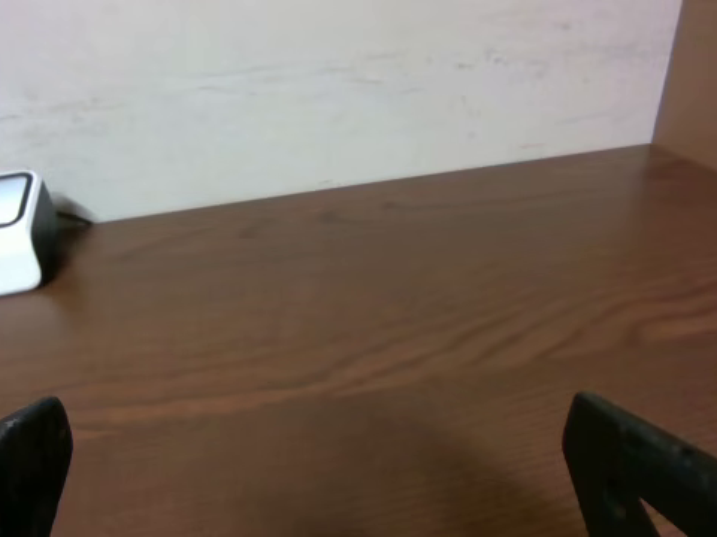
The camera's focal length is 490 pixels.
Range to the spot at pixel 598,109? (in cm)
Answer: 63.7cm
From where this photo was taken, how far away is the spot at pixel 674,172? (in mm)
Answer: 603mm
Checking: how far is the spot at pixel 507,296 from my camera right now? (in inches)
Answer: 16.0in
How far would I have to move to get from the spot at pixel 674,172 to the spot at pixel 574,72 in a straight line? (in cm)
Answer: 16.6cm
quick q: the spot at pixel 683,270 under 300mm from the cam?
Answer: nope
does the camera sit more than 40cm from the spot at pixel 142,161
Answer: yep
